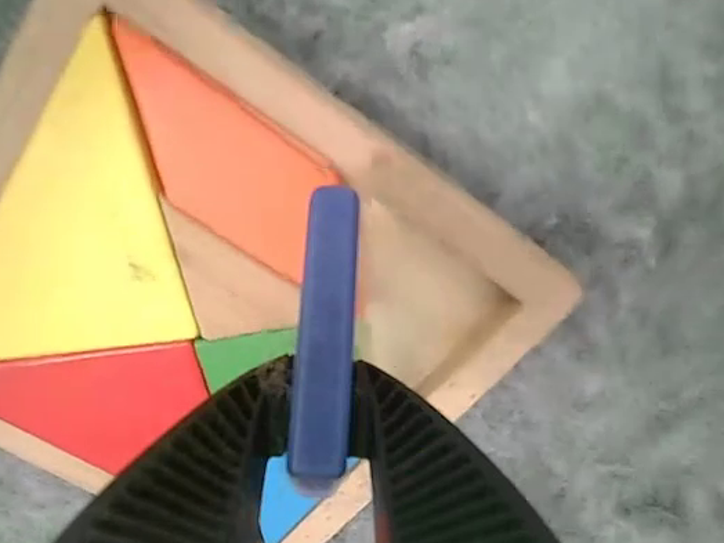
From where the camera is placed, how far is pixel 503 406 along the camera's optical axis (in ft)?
0.559

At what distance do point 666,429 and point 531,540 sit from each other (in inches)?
4.29

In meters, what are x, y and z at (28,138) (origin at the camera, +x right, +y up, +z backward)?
(-0.069, 0.027, -0.128)

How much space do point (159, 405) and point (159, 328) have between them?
23mm

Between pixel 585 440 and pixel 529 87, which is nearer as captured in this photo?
pixel 529 87

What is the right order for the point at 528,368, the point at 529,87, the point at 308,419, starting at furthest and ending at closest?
the point at 528,368 > the point at 529,87 > the point at 308,419

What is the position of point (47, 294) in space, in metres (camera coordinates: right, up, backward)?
(-0.073, -0.005, -0.144)

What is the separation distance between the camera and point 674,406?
0.171 meters

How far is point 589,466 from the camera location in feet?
0.590

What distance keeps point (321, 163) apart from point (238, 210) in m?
0.021

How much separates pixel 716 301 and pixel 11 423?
18.0 cm

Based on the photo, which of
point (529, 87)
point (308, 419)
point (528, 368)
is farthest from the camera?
point (528, 368)

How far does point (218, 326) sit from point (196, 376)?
0.016m

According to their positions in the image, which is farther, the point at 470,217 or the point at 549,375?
the point at 549,375

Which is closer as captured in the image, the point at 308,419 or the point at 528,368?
the point at 308,419

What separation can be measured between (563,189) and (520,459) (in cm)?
8.0

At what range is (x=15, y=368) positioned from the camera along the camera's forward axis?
0.502ft

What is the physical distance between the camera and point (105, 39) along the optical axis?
120 millimetres

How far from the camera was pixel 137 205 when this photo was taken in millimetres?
134

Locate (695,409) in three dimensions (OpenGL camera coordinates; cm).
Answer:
(8.9, -3.7, -17.1)

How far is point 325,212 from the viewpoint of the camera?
0.121 metres

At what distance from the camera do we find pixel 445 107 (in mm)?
134

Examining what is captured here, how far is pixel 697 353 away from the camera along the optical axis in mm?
163
